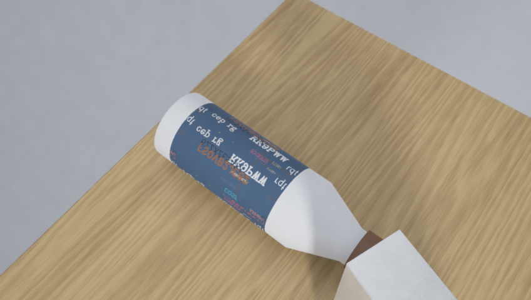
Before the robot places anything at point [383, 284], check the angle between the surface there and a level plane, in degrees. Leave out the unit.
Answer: 0
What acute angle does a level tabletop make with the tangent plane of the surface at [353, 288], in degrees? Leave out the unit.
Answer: 90
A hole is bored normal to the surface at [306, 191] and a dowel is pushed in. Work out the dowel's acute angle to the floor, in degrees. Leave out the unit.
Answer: 86
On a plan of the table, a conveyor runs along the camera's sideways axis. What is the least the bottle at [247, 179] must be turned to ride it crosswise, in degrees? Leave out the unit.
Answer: 51
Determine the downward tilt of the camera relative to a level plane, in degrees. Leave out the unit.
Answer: 59
